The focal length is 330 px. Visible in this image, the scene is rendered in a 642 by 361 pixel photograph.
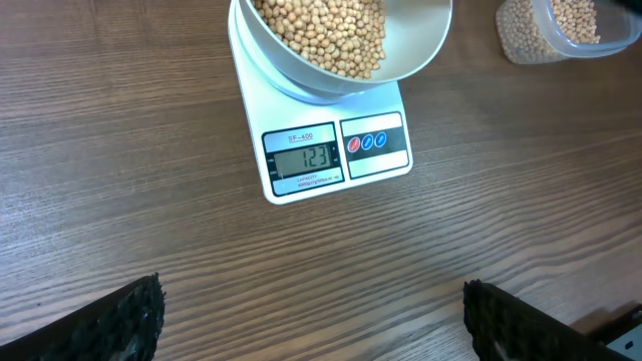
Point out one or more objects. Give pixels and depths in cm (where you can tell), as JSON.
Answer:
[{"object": "tub", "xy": [561, 30]}, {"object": "scale", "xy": [327, 155], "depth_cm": 29.4}]

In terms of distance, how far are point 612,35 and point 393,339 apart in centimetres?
45.4

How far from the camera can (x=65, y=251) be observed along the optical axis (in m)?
0.235

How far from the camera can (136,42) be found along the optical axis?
268 mm

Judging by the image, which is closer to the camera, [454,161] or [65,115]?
[65,115]

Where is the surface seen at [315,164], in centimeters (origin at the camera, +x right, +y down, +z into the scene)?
(-0.7, -1.5, 29.1)

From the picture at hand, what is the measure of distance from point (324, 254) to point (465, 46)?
0.979 ft

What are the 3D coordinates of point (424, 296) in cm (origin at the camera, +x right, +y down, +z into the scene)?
(10.3, 11.6, 32.8)

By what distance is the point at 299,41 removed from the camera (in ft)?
0.823

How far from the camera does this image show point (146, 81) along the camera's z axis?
0.267 meters

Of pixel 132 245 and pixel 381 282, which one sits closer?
pixel 132 245

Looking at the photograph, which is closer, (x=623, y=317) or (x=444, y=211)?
(x=444, y=211)

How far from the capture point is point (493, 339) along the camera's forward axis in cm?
8.5

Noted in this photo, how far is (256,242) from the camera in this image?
0.280 meters

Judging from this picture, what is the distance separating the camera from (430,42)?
0.817ft

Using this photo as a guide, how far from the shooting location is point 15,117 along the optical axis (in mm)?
235

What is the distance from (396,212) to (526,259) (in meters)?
0.182

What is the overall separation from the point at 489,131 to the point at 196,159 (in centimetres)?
32.5
